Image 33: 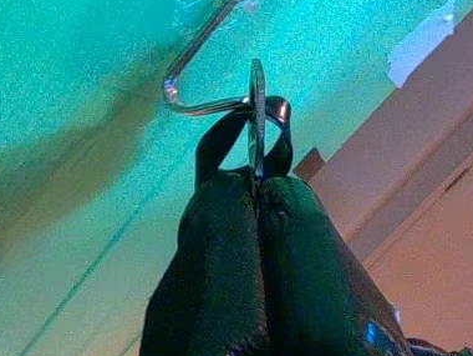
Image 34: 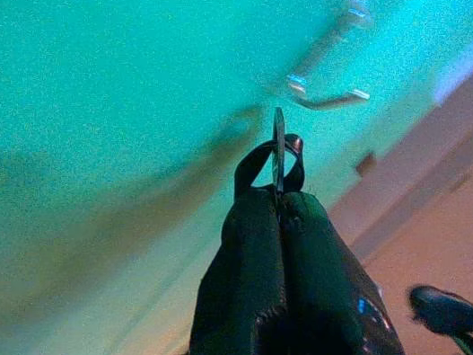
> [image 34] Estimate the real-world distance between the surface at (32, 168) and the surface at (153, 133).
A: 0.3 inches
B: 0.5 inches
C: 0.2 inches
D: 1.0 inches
D
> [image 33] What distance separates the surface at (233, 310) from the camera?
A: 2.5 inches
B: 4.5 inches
A
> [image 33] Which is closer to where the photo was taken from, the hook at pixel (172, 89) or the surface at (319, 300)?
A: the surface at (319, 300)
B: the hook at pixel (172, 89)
A
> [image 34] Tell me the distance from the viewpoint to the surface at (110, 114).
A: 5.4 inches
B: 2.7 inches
B
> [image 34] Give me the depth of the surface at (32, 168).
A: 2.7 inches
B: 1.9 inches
A
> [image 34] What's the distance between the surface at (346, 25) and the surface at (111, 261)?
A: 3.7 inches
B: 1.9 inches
A
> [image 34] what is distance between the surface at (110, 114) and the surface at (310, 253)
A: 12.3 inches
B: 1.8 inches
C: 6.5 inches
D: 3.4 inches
B
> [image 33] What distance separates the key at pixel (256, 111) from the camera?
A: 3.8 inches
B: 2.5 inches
A
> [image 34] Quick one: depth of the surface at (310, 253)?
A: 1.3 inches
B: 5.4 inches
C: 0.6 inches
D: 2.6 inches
D
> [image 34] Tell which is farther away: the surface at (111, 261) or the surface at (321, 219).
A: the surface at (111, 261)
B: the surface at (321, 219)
A
